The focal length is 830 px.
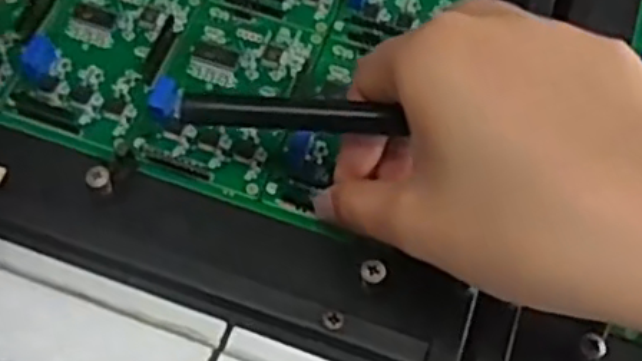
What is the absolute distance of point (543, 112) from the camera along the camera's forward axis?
206 mm

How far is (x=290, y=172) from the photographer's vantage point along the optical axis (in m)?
0.30

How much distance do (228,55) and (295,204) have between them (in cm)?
6.8

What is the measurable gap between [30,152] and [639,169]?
20.3cm

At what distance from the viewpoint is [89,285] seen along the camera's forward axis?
271 mm

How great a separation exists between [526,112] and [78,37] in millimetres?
185

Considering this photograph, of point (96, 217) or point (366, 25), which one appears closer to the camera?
point (96, 217)

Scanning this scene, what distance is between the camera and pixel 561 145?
0.668 ft

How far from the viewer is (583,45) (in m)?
0.23

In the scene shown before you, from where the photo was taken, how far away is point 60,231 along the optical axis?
0.918 ft

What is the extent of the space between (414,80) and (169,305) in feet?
0.37

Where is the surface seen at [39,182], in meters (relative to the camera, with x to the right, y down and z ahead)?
(-0.100, 0.001, 0.289)

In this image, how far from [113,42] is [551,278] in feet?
0.63

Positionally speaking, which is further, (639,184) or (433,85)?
(433,85)

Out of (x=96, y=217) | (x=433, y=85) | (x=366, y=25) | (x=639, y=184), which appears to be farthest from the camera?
(x=366, y=25)

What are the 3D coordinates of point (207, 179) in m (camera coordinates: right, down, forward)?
(-0.041, 0.000, 0.294)

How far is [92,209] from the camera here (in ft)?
0.94

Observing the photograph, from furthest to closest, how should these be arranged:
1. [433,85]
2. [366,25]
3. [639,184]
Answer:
[366,25] > [433,85] > [639,184]

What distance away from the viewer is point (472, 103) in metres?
0.21

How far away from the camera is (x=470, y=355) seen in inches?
10.50

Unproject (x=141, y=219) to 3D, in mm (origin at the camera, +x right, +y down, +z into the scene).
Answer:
(-63, 14, 286)

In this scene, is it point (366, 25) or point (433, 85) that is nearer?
point (433, 85)

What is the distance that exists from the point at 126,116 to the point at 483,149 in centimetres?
14.6
